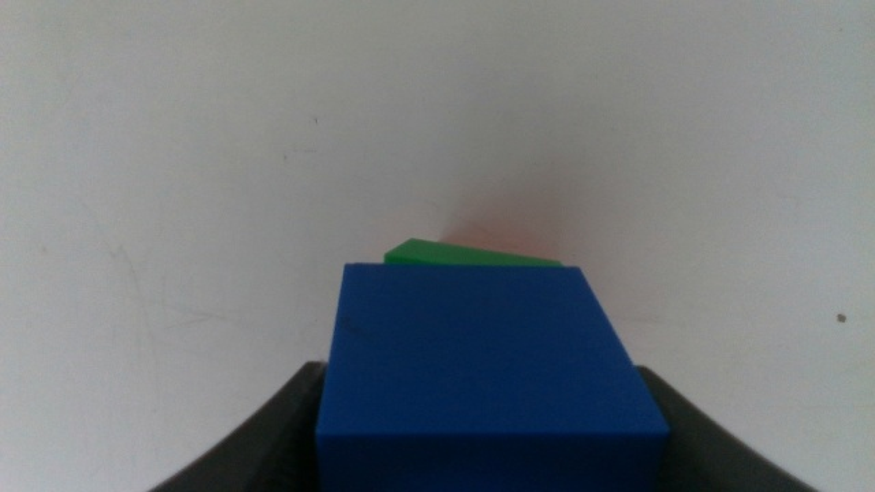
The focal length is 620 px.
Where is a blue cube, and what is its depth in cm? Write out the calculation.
Position in the image: (487, 397)
Opposite edges: (326, 377), (639, 377)
Apparent span = 639 − 326 = 313 px
Real span ≈ 5.6 cm
Depth = focal length × real span / apparent span = 620 × 5.6 / 313 = 11.1 cm
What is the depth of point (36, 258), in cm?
26.5
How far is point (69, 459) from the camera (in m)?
0.278
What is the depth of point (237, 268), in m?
0.260
